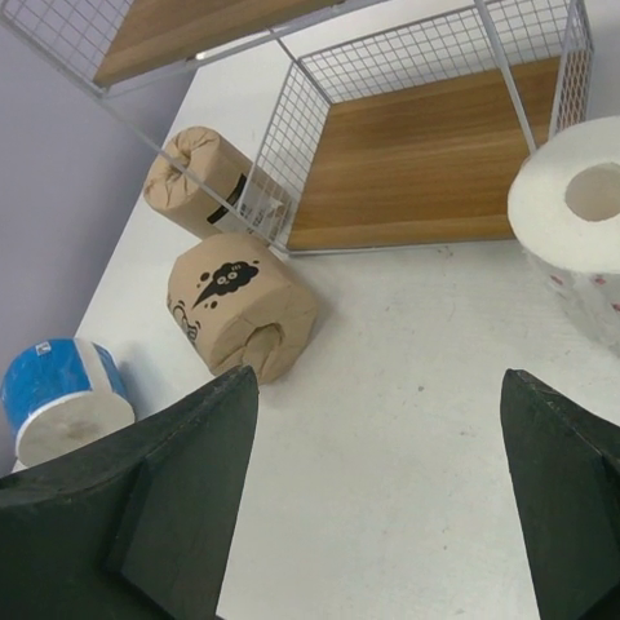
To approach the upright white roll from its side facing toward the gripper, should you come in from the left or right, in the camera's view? left
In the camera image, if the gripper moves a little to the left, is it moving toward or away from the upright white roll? away from
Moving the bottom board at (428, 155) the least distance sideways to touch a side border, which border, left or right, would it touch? right
